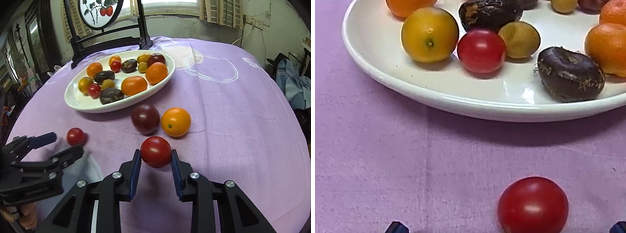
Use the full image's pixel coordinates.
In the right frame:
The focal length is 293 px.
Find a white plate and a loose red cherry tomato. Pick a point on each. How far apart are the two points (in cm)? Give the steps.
White plate: pixel (512, 110), depth ~ 13.0 cm
Loose red cherry tomato: pixel (533, 210), depth ~ 11.7 cm
Offset in the image plane ~ 4.3 cm
Depth offset = 13.0 - 11.7 = 1.3 cm
Distance = sqrt(offset in the image plane**2 + depth offset**2) = sqrt(4.3**2 + 1.3**2) = 4.5 cm
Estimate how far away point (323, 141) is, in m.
0.151
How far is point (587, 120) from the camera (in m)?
0.178
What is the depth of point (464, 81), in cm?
17.9
